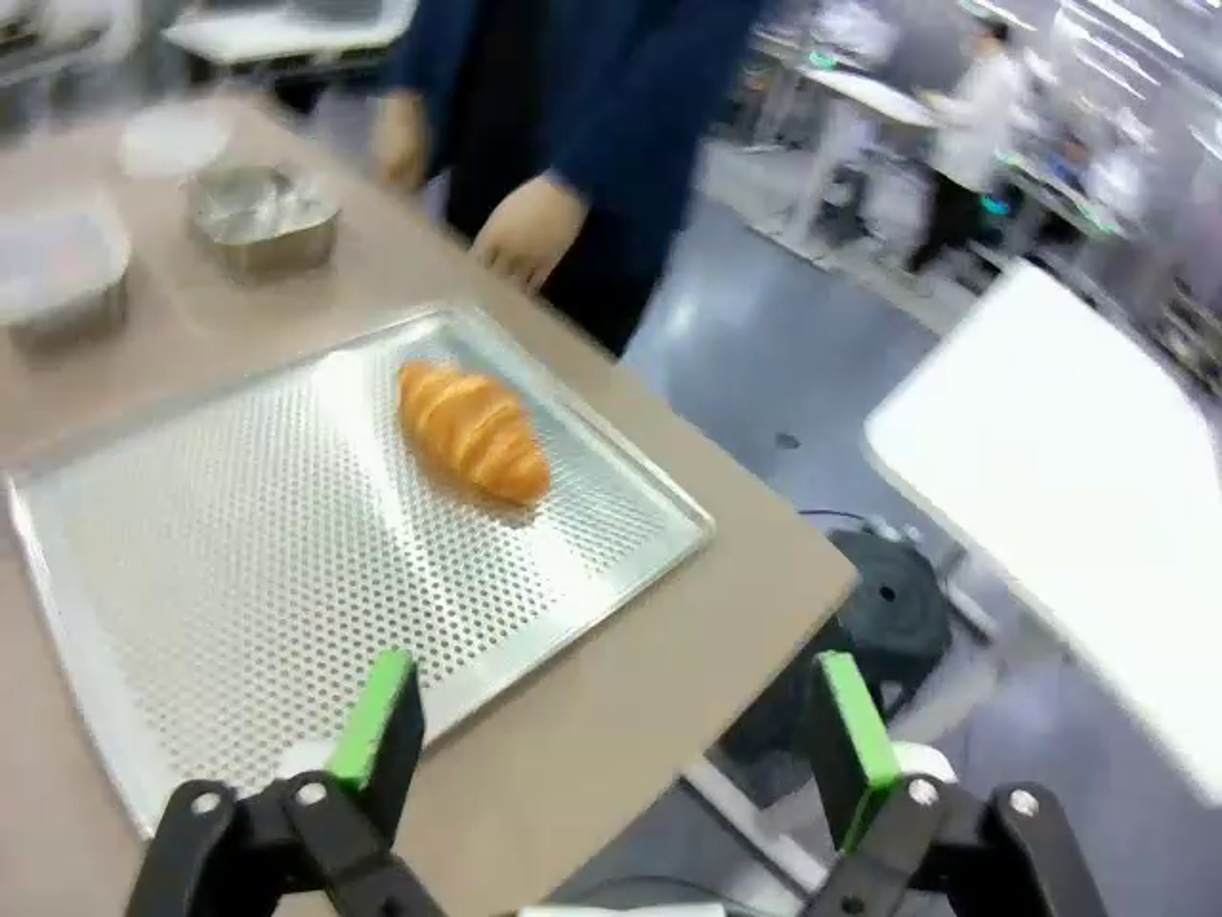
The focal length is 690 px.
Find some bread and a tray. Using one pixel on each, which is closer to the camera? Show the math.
Bread: pixel (464, 419), depth ~ 44.6 cm
Tray: pixel (231, 549), depth ~ 37.5 cm
Compare the depths: 37.5 < 44.6
Closer to the camera: tray
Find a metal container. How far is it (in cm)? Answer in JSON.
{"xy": [264, 218], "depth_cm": 64.1}
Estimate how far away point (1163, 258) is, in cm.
429.2
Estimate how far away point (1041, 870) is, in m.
0.068
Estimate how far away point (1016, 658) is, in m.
0.698
